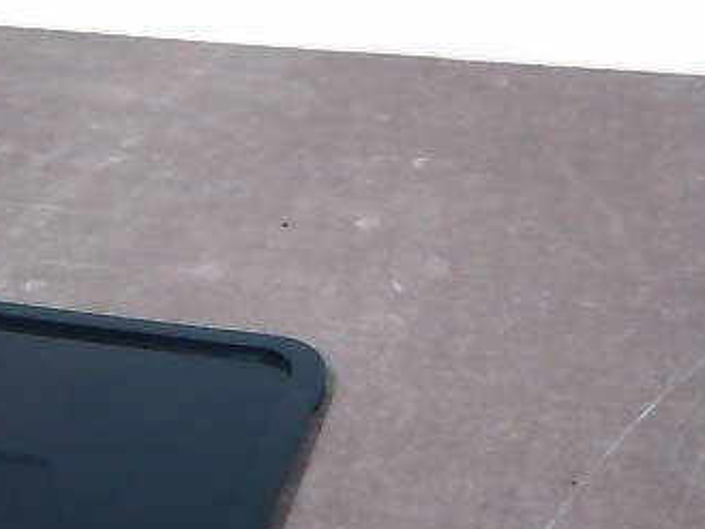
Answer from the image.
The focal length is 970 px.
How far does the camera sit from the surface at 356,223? 48.4 centimetres
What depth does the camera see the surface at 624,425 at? 34.4 centimetres
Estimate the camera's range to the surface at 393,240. 46.8 centimetres
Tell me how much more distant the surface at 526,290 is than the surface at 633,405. 7.4 centimetres
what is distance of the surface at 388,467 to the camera 31.9 centimetres
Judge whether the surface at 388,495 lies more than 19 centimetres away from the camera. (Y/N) Y
